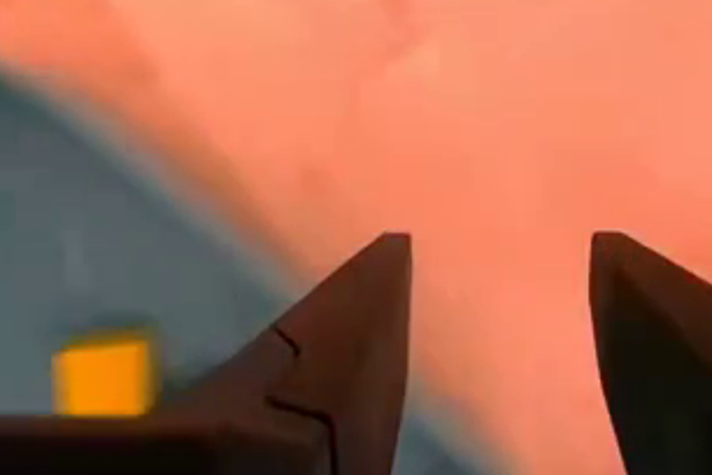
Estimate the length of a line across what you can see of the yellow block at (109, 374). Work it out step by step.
Real span ~ 2.8 cm
Opposite edges: (57, 374), (154, 374)
Apparent span = 154 - 57 = 97 px
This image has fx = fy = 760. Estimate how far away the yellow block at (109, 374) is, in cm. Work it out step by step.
Distance = focal length * real span / apparent span = 760 * 2.8 / 97 = 21.9 cm
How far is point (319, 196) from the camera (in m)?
0.241
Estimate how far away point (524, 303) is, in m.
0.256
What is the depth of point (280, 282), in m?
0.236
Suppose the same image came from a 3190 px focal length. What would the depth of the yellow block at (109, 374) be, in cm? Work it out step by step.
Distance = focal length * real span / apparent span = 3190 * 2.8 / 97 = 92.1 cm
